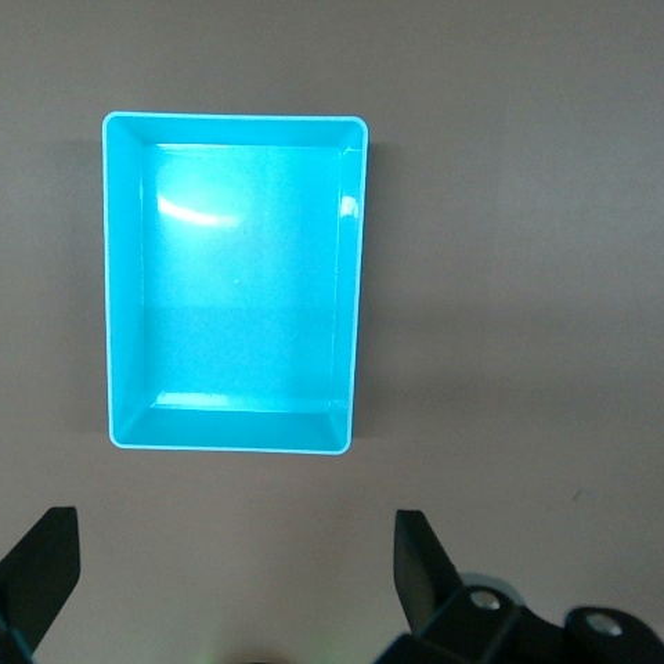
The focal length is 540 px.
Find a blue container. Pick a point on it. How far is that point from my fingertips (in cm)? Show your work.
Where the fingertips would meet: at (236, 540), depth ≈ 16.4 cm
Blue container: at (235, 210), depth ≈ 59.6 cm
Ahead = object depth − fingertip depth = 59.6 − 16.4 = 43.2 cm
Right of the fingertips ≈ -2.8 cm
Down from the fingertips ≈ -20.3 cm
Straight-line distance = √(ahead² + right² + down²) = √(43.2² + (-2.8)² + (-20.3)²) = 47.8 cm
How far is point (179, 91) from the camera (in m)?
0.575
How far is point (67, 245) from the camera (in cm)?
60.3
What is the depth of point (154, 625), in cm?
68.2
